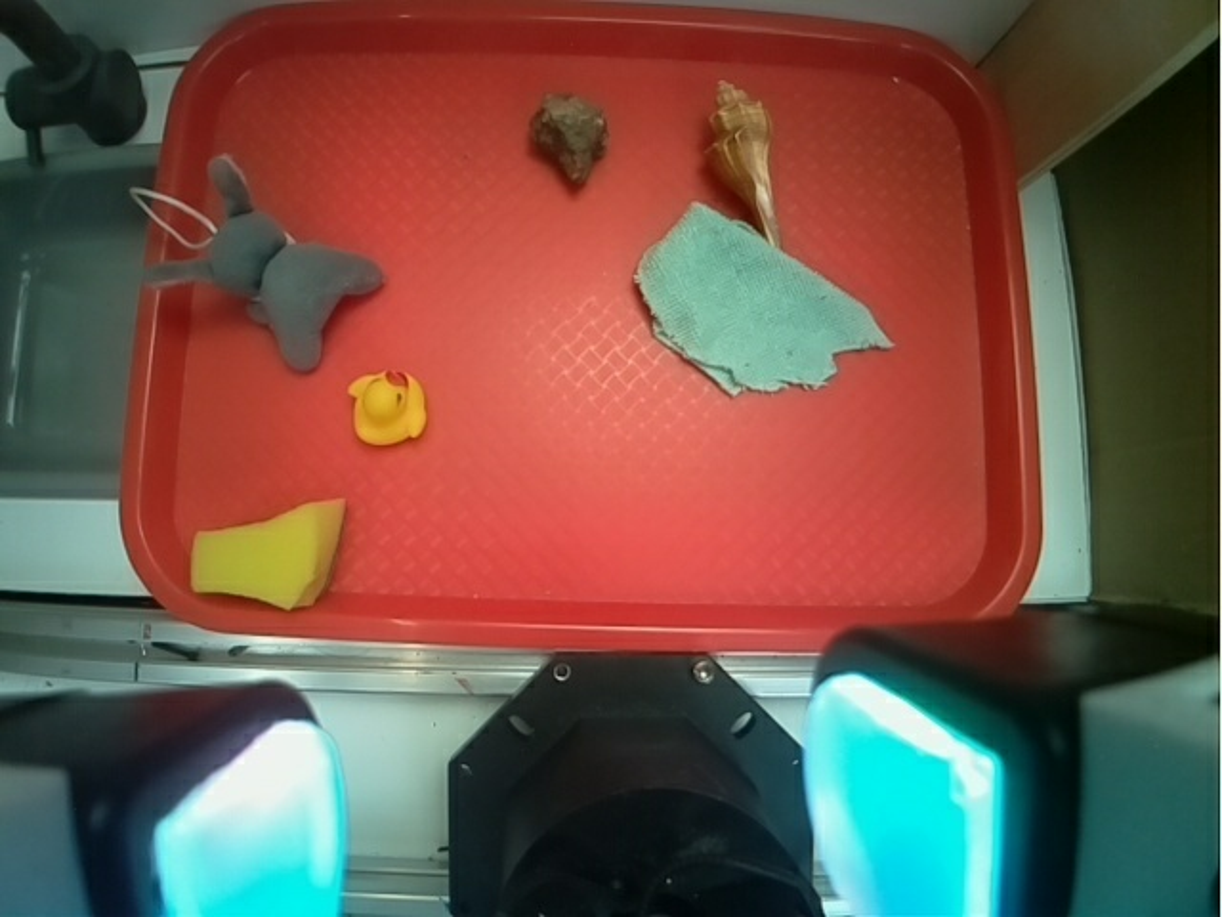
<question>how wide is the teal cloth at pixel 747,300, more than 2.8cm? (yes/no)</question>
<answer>yes</answer>
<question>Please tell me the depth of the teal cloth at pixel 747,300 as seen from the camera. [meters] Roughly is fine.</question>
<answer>About 0.28m.</answer>
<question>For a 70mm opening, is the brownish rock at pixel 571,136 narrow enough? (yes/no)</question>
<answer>yes</answer>
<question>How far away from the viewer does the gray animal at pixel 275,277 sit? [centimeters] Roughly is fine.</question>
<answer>25cm.</answer>
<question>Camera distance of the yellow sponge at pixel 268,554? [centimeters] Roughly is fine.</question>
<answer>That's 25cm.</answer>
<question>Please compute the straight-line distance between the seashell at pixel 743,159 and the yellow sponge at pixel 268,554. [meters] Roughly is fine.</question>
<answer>About 0.27m apart.</answer>
